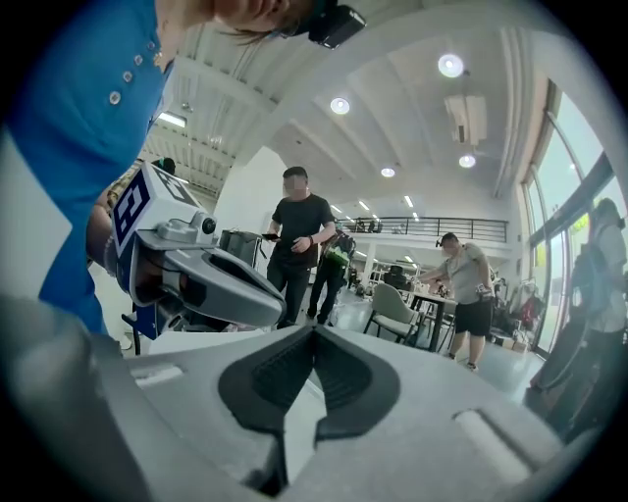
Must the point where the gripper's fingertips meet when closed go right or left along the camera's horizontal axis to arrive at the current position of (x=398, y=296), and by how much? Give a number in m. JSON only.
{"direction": "right", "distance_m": 0.672}

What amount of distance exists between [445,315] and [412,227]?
4648 millimetres

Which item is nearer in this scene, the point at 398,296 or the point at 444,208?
the point at 398,296

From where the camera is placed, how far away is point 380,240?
5.877 metres

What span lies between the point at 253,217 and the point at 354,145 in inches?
183.84

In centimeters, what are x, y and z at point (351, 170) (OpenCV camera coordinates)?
(167.7, -390.9, 632.5)

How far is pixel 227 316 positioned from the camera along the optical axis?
0.325 feet

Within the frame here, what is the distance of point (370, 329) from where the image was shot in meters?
2.141

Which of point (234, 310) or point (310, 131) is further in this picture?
point (310, 131)

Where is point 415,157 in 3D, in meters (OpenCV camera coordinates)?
(3.780, -3.643, 4.409)

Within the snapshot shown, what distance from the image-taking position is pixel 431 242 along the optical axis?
4.439m

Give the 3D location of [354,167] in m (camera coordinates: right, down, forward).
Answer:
(1.760, -3.924, 6.078)

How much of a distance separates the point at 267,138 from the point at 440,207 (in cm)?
602.1

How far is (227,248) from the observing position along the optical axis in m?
2.587

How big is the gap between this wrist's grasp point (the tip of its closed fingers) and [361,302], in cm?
461.2

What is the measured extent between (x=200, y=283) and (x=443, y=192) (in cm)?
697.1

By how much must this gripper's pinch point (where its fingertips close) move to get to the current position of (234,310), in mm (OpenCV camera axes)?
(-56, -9, -6)

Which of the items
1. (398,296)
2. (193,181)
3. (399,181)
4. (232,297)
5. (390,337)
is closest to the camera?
(232,297)

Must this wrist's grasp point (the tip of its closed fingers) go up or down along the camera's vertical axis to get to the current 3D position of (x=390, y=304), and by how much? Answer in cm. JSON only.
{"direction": "down", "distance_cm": 38.4}

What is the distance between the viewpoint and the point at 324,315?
2175 millimetres

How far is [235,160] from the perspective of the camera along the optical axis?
2540 millimetres

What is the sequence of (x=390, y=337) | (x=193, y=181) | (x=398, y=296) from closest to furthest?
(x=398, y=296) → (x=390, y=337) → (x=193, y=181)

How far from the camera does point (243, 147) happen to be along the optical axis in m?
2.192

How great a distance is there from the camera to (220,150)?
8.028 ft

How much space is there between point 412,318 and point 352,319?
1.705 meters

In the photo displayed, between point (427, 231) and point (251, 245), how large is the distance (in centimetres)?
595.1

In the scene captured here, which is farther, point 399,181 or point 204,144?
point 399,181
